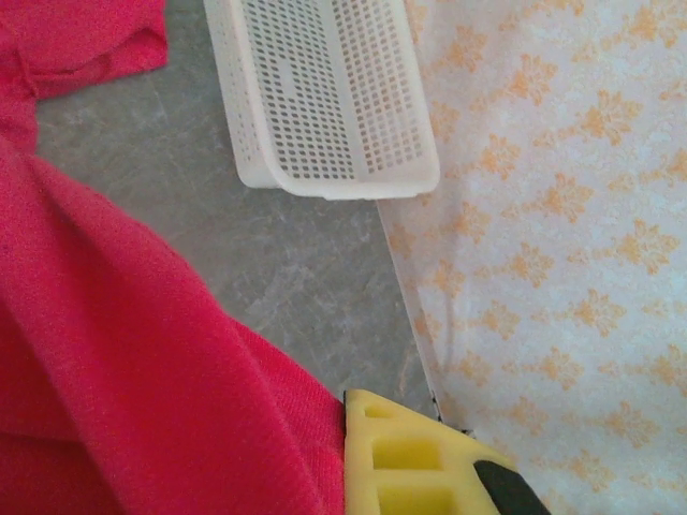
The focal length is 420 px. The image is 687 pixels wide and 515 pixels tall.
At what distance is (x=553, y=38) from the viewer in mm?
456

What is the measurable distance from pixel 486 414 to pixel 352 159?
42.9 cm

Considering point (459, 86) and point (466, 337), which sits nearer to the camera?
point (459, 86)

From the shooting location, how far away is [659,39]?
398mm

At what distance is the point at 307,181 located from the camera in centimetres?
37.5

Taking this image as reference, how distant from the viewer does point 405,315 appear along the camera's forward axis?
0.598m

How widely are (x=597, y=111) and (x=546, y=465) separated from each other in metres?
0.470

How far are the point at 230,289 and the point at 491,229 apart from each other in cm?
34.7

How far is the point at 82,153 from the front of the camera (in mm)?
350

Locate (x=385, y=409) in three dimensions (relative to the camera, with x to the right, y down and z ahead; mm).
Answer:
(9, 30, 84)

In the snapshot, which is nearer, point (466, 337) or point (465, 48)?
point (465, 48)

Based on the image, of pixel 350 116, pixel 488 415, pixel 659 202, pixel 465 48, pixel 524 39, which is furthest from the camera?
pixel 488 415

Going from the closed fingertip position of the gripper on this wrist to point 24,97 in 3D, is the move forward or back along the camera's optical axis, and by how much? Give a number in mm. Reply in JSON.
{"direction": "forward", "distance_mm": 217}

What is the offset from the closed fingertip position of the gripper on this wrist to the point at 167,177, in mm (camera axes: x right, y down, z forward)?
(-162, -111, 303)

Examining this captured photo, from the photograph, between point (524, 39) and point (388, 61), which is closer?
point (524, 39)

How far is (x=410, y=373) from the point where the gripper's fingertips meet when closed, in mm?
516

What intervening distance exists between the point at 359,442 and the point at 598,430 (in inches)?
23.28

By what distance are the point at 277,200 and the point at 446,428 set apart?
42.6cm

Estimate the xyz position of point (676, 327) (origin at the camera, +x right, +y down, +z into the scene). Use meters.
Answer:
(0.360, 0.074, 0.445)

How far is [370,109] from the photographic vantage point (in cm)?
56.1

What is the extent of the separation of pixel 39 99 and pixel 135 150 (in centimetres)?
7.8

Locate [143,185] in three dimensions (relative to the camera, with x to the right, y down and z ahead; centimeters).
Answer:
(-17.7, -6.7, 38.1)

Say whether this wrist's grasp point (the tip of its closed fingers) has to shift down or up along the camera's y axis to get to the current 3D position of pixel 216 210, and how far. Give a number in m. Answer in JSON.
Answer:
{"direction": "up", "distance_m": 0.083}

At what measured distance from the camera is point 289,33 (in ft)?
1.733

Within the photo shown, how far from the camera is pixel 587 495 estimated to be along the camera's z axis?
55.8 cm

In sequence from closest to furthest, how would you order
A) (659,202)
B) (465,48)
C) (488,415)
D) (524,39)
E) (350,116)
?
(659,202)
(524,39)
(465,48)
(350,116)
(488,415)

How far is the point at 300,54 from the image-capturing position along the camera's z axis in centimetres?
53.6
